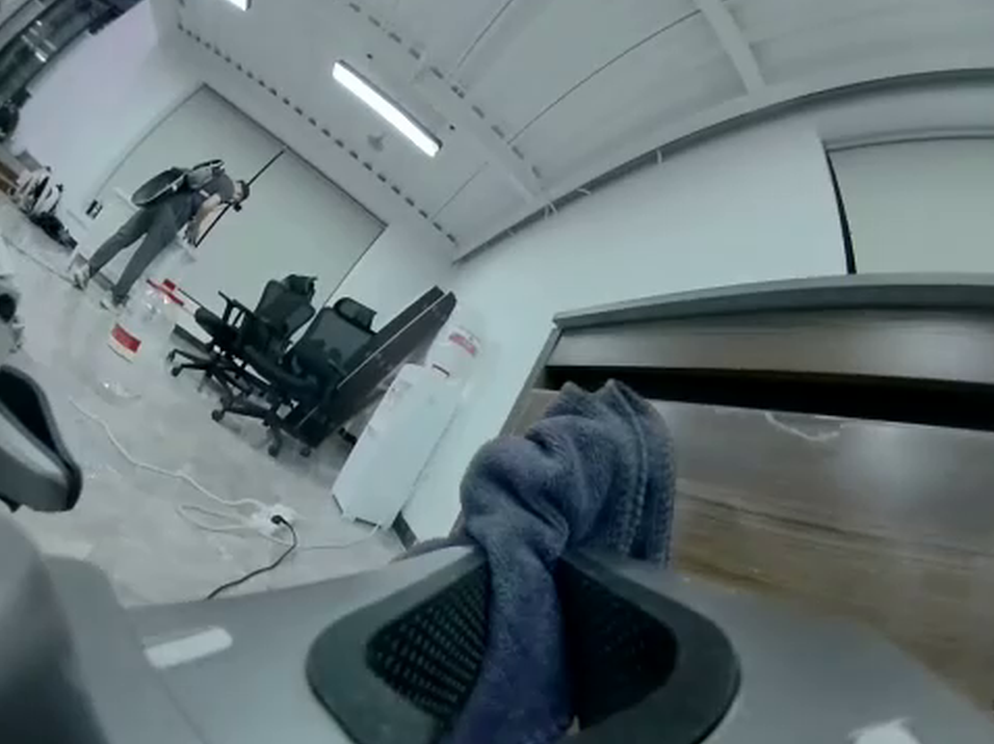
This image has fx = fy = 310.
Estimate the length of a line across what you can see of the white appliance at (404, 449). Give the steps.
Real span ≈ 33.0 cm
Edge pixels: (367, 428), (425, 461)
Apparent span = √((425 − 367)² + (461 − 428)²) = 67 px
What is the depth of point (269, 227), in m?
2.503
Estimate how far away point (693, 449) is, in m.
0.174
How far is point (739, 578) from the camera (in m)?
0.122
